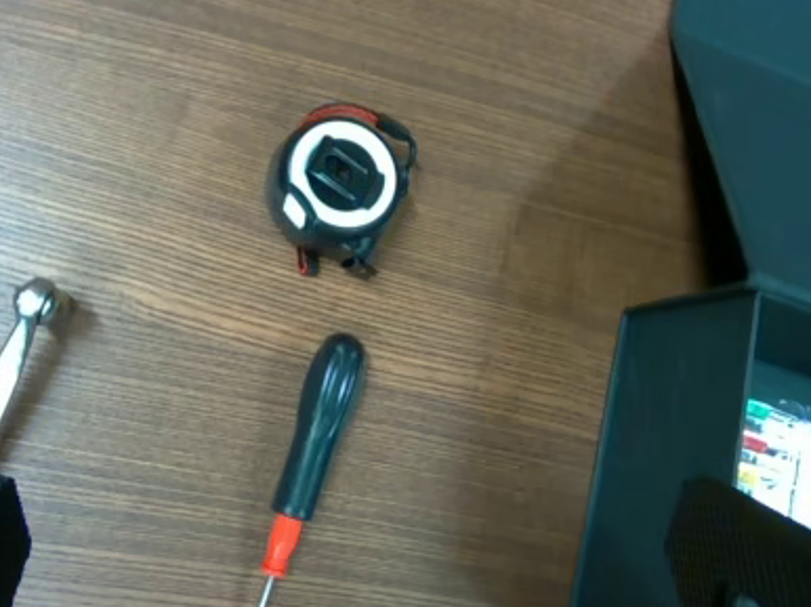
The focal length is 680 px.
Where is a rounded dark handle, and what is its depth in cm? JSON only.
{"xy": [335, 381], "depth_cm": 27.8}
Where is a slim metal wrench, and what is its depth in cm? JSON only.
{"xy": [40, 299], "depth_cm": 24.4}
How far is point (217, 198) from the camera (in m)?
0.300
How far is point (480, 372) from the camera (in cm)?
31.4
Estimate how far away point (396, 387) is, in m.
0.303
